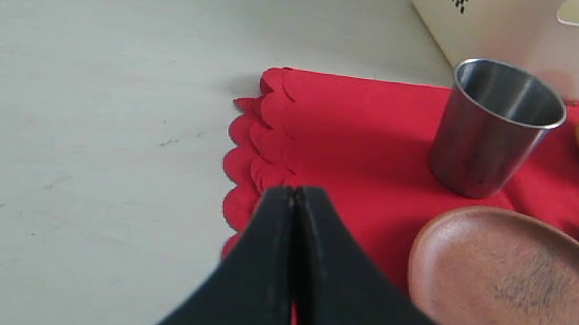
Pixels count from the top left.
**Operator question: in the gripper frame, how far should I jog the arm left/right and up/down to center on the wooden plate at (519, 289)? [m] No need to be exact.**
It's 0.13 m to the right and 0.15 m down.

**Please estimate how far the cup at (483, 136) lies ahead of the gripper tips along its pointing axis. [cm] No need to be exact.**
Close to 20 cm.

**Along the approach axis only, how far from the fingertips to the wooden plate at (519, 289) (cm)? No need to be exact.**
The wooden plate at (519, 289) is 14 cm ahead.

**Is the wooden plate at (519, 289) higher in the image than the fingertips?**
No.

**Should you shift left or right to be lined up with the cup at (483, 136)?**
Going by the photo, right.

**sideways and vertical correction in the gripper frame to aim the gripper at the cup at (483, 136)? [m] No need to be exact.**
In the gripper's own frame, pointing the fingers straight at the cup at (483, 136) calls for a shift of 0.12 m to the right and 0.08 m down.

